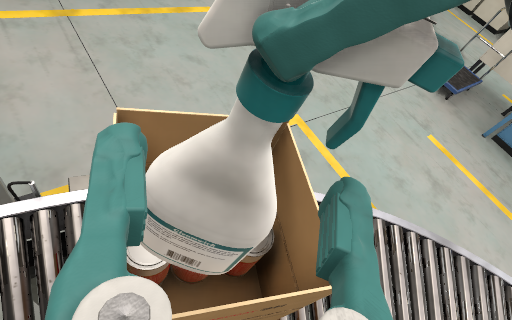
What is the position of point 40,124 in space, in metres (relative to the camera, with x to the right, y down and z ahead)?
(-1.160, -0.191, 1.621)

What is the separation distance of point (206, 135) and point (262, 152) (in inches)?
1.42

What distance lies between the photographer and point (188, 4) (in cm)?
279.5

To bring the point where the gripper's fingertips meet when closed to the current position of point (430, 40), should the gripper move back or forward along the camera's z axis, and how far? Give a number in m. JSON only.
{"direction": "back", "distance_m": 0.019}

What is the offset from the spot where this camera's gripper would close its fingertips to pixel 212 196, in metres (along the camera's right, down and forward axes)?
(-0.022, 0.018, 0.071)

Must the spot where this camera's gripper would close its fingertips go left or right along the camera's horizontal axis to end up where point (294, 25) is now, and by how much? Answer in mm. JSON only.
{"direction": "right", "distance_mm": 18}

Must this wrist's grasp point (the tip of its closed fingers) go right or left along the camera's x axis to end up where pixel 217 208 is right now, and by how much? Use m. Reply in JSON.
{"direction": "left", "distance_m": 0.019}

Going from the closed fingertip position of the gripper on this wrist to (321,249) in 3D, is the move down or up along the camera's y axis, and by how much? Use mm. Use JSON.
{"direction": "down", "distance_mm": 26}

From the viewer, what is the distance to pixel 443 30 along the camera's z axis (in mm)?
4751

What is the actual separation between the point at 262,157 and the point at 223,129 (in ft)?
0.089

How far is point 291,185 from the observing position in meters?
0.506

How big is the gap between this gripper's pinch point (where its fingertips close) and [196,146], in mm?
67

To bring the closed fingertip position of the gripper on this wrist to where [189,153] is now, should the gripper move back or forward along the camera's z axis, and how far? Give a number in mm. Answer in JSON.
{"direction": "forward", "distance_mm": 61}

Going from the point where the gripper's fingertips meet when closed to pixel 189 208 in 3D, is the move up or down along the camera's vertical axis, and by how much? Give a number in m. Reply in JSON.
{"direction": "down", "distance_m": 0.028}

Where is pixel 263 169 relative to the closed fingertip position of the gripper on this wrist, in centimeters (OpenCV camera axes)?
(1.1, 0.1, 5.6)

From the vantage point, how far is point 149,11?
2.534 metres

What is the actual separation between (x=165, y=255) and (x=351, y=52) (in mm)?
233

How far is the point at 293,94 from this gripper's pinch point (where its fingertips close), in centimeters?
4.1

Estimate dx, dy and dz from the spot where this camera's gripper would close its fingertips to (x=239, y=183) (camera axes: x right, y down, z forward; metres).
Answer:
(-0.004, 0.009, 0.055)

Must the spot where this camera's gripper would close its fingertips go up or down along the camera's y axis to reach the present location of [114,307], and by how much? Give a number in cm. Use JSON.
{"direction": "down", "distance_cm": 2.3}
